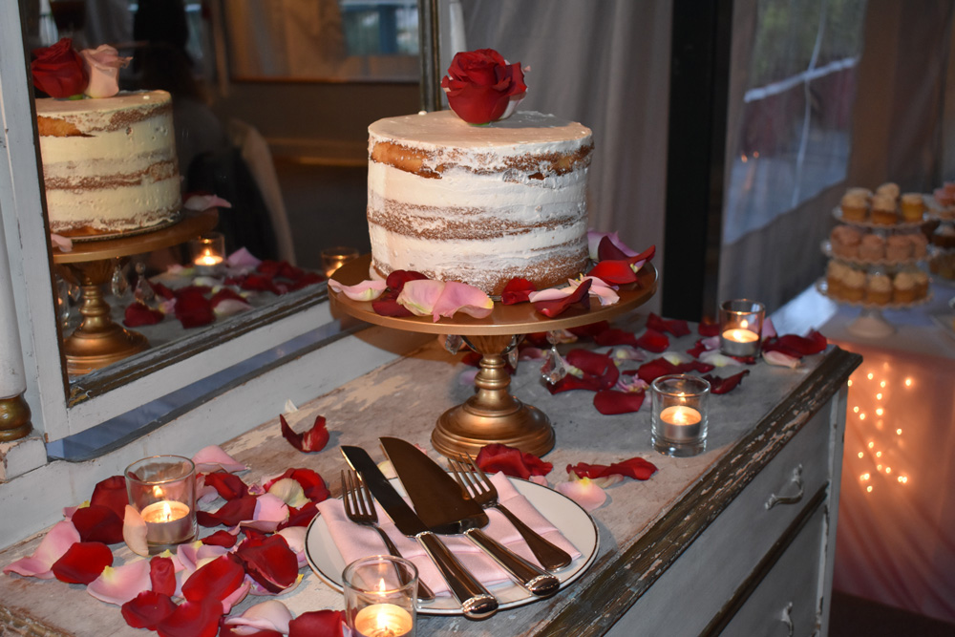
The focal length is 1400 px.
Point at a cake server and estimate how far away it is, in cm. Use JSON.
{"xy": [458, 512], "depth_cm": 117.3}
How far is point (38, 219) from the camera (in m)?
1.171
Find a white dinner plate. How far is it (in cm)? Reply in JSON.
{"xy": [502, 592], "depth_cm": 108.4}
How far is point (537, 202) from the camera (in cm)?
123.7
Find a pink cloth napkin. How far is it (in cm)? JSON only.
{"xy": [459, 543], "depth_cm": 113.8}
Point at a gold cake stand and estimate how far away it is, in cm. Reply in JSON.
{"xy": [492, 372], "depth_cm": 136.0}
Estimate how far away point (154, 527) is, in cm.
116.1
